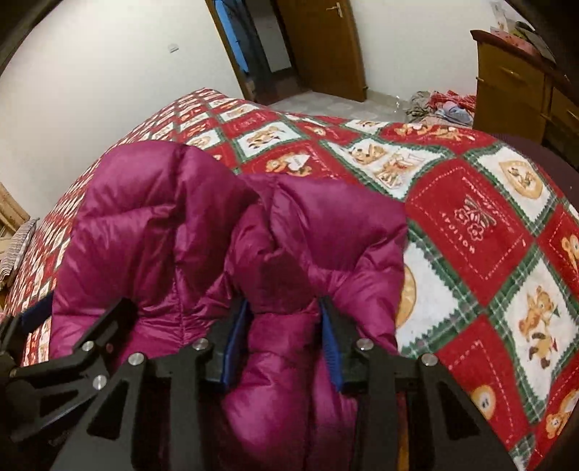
The z-distance from the camera to the spot at pixel (171, 95) is 1398 mm.
The distance from the camera to the spot at pixel (314, 360) comes out to 90 mm.
The real-world distance between the spot at pixel (295, 387) and the spot at pixel (291, 348) is approximately 17 mm.
